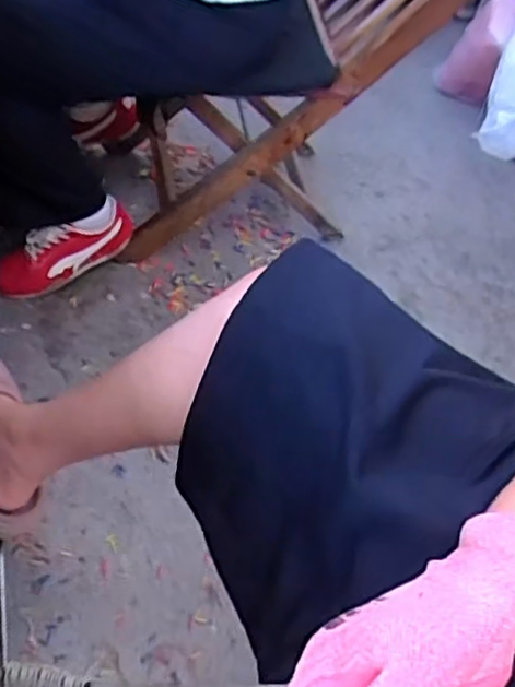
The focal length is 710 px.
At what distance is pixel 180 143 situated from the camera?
1375 millimetres

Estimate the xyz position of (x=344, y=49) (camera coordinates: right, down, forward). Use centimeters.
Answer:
(12.6, -42.3, 100.4)

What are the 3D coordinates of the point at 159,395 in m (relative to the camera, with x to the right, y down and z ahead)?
(-0.089, 0.046, 0.635)

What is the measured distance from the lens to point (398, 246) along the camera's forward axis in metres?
1.308

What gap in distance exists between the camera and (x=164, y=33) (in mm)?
866

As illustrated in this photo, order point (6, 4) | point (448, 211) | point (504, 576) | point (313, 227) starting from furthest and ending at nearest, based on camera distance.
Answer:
point (448, 211) > point (313, 227) > point (6, 4) > point (504, 576)

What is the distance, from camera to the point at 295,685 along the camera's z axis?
29.0 centimetres

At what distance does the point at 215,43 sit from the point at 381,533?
68.2 cm

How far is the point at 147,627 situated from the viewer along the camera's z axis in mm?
873

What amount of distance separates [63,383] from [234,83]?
19.68 inches

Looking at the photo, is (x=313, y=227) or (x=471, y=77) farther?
(x=471, y=77)

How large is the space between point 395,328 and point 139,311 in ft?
2.192

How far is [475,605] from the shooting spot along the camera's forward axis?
28.9cm

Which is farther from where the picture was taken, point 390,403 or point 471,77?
point 471,77

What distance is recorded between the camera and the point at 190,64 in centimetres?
90.8

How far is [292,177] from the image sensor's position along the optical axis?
47.53 inches

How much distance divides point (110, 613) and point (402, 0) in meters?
0.902

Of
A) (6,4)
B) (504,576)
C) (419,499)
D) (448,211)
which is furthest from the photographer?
(448,211)

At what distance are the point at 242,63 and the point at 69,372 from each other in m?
0.511

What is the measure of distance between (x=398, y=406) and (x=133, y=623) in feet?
1.773

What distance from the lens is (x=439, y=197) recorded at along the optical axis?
140.5cm

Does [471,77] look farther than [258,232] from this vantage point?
Yes

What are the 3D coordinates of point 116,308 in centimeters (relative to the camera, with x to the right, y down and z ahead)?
(-23.1, -5.8, 114.3)
